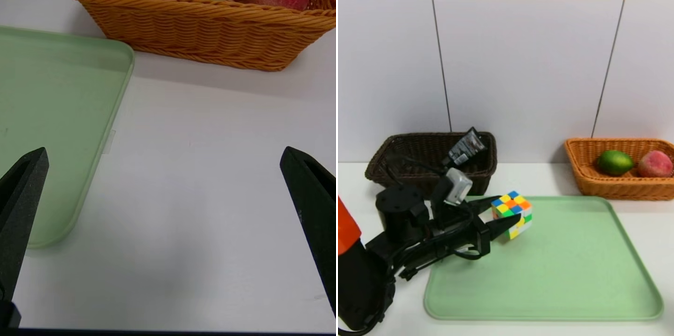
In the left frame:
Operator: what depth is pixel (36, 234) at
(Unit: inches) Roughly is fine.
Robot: ~10 in
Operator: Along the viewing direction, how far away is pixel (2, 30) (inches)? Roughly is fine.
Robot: ~15 in
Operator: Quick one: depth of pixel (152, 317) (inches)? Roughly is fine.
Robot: ~9 in
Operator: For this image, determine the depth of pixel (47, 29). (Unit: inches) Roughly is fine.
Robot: ~16 in
